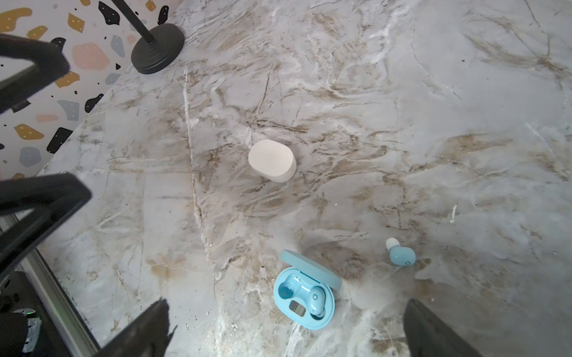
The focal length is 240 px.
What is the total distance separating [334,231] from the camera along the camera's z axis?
9.94 inches

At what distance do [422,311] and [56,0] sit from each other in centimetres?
67.7

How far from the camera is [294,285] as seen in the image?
0.756ft

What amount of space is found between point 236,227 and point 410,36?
12.96 inches

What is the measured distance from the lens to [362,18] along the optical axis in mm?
361

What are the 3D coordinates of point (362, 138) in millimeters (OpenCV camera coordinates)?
(91, -45, 284)

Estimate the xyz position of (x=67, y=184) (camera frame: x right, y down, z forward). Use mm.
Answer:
(-82, 2, 90)

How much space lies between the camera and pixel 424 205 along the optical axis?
238 mm

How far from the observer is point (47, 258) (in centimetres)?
35.6

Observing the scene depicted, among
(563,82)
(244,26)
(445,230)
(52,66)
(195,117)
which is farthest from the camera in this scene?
(244,26)

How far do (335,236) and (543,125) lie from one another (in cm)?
22.9

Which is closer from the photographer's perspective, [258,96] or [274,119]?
[274,119]

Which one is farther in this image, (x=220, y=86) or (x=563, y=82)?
(x=220, y=86)

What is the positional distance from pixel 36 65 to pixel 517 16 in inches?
18.46

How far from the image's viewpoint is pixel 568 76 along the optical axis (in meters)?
0.24

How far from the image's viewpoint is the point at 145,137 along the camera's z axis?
39.6cm

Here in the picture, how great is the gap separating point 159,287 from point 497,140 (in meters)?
0.40

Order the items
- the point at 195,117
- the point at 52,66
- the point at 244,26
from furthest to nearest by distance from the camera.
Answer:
the point at 244,26, the point at 195,117, the point at 52,66

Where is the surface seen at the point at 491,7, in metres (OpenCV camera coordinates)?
(0.264, -0.204, 0.304)

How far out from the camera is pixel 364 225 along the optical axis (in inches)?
9.71

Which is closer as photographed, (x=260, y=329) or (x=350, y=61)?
(x=260, y=329)

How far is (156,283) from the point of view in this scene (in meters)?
0.29

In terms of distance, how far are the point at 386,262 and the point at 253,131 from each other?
0.23 metres
